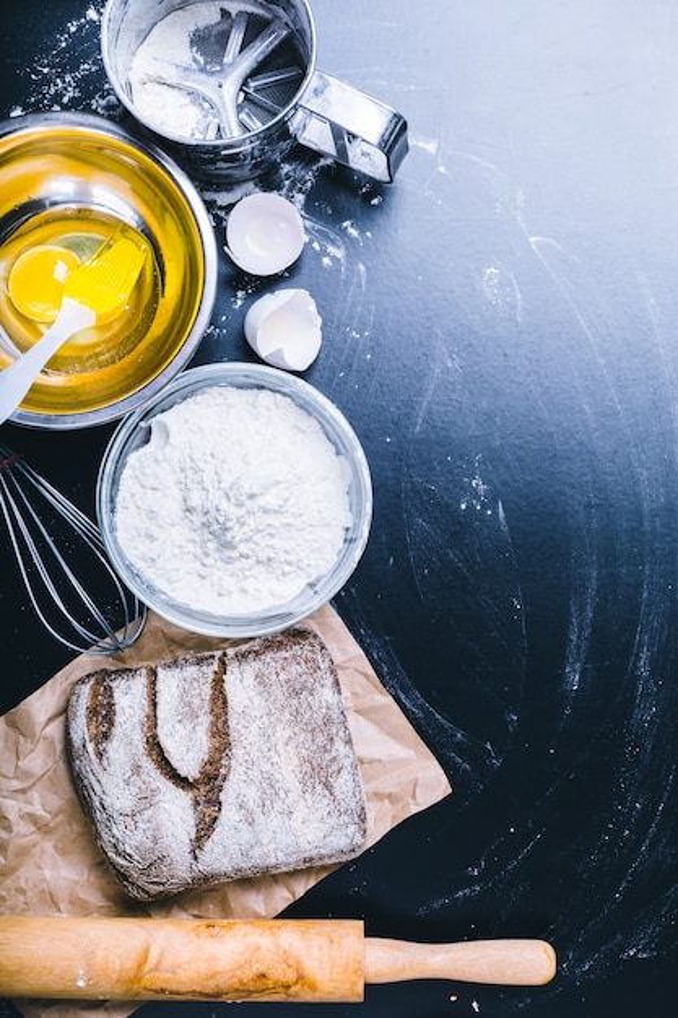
Q1. what is distance of the surface at <12, 389> to the camera
Use centimetres.
A1. Around 78.2 cm

Q2. How far away from the viewer does the cracked eggshell half at pixel <285, 329> sit (centimetres)?
A2. Around 86.1 cm

Q3. What's the spatial distance between the loaf of rye bread at pixel <217, 765> and the pile of flour at pixel <233, 501> (centimetres)?
A3. Around 14.8 cm

Q4. How far is the cracked eggshell half at pixel <285, 329> from the rolling pin handle at pixel <460, 961> (centimetres)?
A4. Around 37.1 cm

Q5. Along the viewing direction, how far away is the pile of flour at pixel <233, 501> (centimetres)?
A5. Around 81.6 cm

Q6. For this image, determine the depth of the loaf of rye bread at pixel <217, 765>. Use centimetres.
A6. Around 83.9 cm

Q7. Check whether the distance from the camera to the rolling pin handle at pixel <460, 961> is below 100 cm.
A7. Yes

